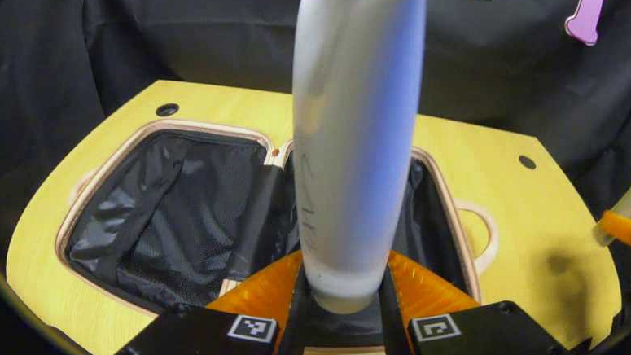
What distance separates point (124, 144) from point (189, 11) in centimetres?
38.5

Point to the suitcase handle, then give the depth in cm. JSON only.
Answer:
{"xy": [479, 237], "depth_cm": 31.9}

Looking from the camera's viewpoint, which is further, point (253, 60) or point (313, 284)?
point (253, 60)

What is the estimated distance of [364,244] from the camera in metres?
0.084

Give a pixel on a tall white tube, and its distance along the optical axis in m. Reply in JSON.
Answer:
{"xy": [355, 107], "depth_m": 0.058}

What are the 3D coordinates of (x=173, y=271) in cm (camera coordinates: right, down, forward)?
(-14.1, 10.9, 21.5)

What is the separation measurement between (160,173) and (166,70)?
43.6cm

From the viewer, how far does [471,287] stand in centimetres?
20.0

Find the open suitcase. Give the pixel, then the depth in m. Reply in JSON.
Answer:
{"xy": [171, 213], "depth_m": 0.264}

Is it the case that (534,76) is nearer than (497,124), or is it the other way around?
(534,76)

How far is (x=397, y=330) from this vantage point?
7.4 cm

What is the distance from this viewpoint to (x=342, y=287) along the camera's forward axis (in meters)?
0.104

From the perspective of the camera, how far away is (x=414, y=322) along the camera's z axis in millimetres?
70

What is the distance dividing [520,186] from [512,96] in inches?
10.80

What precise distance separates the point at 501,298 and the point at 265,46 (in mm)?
658

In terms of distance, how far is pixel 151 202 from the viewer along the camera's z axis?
0.884ft

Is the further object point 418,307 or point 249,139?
point 249,139

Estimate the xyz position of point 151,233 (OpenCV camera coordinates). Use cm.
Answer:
(-18.1, 7.5, 24.0)

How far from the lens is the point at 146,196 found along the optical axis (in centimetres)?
27.4

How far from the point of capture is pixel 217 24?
449 millimetres

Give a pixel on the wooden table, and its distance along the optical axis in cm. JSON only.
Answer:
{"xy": [529, 229], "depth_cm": 32.4}
